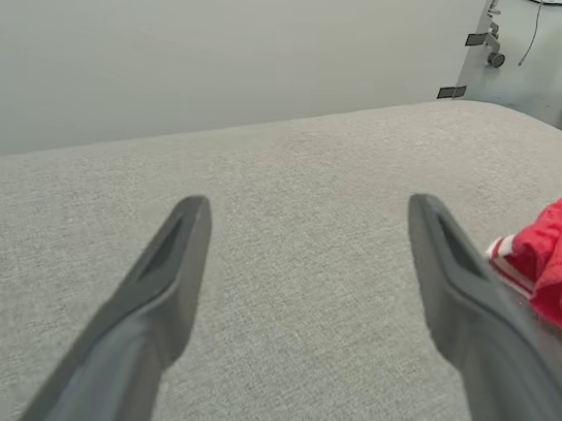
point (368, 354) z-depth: 245 millimeters
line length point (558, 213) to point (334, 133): 213 millimeters
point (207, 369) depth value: 225 millimeters
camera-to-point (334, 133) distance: 466 millimeters
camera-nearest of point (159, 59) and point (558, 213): Point (558, 213)
